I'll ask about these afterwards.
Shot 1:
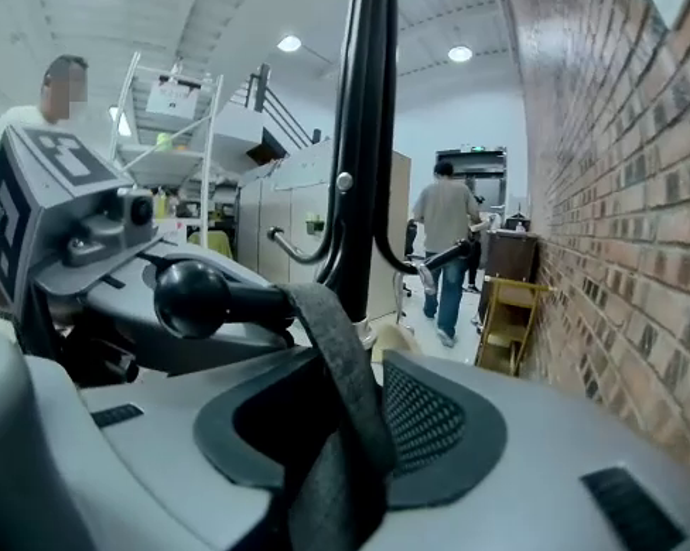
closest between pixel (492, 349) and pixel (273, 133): pixel (492, 349)
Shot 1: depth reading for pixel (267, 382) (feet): 0.2
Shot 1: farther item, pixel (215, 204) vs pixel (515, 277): pixel (215, 204)
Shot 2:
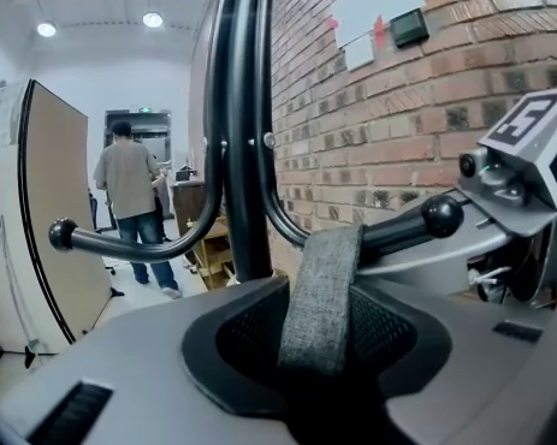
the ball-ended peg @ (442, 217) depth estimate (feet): 0.2
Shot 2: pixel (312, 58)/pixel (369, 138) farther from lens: pixel (312, 58)
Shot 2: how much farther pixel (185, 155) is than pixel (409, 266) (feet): 13.1
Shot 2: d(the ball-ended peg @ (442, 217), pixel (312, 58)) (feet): 2.4
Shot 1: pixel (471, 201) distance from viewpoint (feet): 5.8
